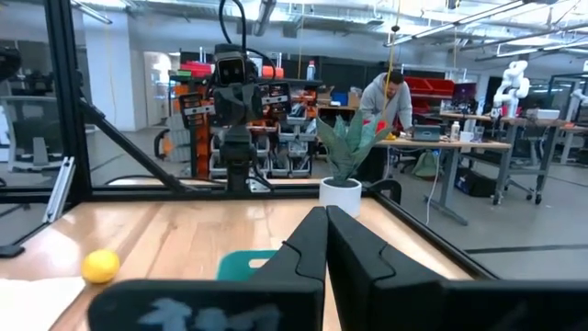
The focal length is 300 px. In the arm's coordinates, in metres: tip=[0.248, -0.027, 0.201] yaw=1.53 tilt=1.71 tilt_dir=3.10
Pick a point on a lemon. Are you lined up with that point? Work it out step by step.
Lemon: at (101, 265)
Going straight down, the gripper lands: below the picture
Gap right in the picture: about -0.260 m
Gap up in the picture: about 0.252 m
Picture right, in the arm's axes = (cos(yaw), sin(yaw)) = (cos(1.53), sin(1.53)) = (0.041, 0.999)
Picture up, in the arm's axes = (-sin(yaw), cos(yaw)) = (-0.999, 0.041)
Move = gap right * picture right + gap up * picture up = -0.260 * (0.041, 0.999) + 0.252 * (-0.999, 0.041) = (-0.262, -0.249) m
Target = tip + move = (0.248, -0.027) + (-0.262, -0.249) = (-0.014, -0.276) m
Distance to move = sqrt((-0.262)^2 + (-0.249)^2) = 0.361 m
Lined up (within 0.02 m)? 0.361 >= 0.02, so no
